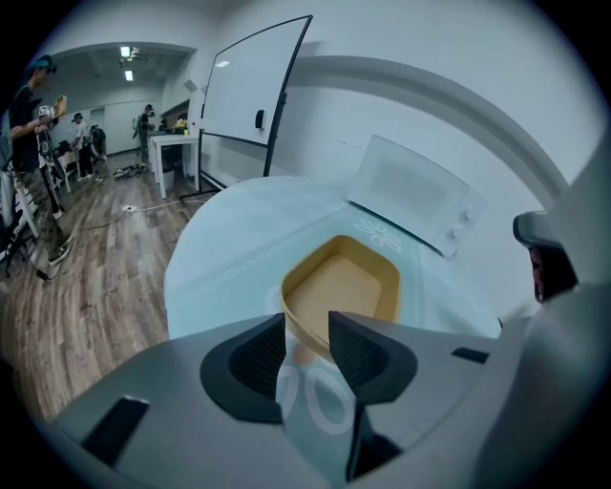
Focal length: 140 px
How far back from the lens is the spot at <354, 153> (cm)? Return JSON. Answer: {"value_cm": 77}
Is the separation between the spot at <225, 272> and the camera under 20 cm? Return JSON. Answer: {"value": true}
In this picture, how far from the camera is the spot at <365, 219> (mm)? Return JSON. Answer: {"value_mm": 445}
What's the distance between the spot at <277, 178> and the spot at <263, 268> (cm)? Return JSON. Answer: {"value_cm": 46}
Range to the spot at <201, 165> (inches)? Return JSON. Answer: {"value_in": 72}
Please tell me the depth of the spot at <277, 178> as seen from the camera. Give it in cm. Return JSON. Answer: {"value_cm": 54}
